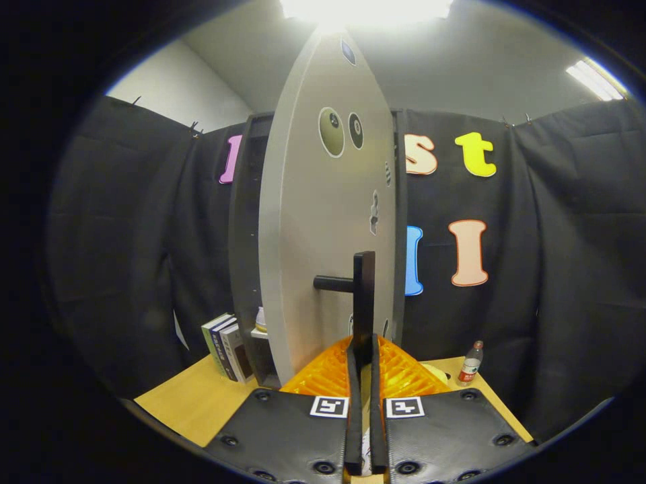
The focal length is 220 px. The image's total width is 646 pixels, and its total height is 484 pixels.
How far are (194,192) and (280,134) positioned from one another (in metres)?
1.178

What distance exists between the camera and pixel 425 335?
0.798 m

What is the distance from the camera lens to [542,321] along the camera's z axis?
19.51 inches

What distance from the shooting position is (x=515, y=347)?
618 mm

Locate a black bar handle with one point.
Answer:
(362,295)

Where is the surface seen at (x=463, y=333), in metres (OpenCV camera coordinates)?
(0.597, 0.467, 0.747)

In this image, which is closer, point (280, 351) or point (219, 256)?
point (280, 351)

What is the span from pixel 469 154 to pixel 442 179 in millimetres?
218

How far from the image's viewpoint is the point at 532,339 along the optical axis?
0.537 m

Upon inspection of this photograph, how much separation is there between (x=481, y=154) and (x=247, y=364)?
137.6 cm

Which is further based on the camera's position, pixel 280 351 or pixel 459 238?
pixel 459 238

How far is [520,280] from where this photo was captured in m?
0.648

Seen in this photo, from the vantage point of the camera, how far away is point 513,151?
0.672 m

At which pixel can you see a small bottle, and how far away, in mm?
(470, 363), 511 mm

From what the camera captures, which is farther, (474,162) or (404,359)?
(474,162)

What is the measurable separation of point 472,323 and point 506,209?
609 millimetres

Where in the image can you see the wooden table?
[196, 403]

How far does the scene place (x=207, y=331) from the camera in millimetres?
608

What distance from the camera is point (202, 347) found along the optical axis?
37.39 inches

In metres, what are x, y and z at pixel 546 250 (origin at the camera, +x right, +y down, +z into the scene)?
(0.893, 0.027, 0.552)
